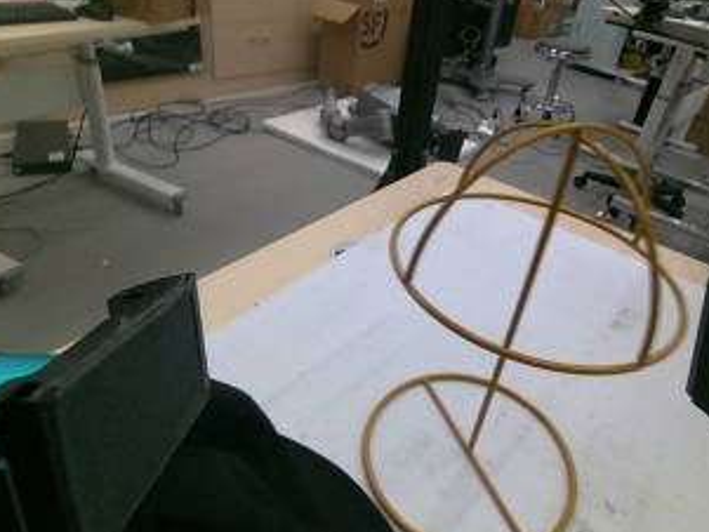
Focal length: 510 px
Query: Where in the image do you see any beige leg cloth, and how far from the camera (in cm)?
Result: beige leg cloth not visible
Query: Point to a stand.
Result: (x=528, y=340)
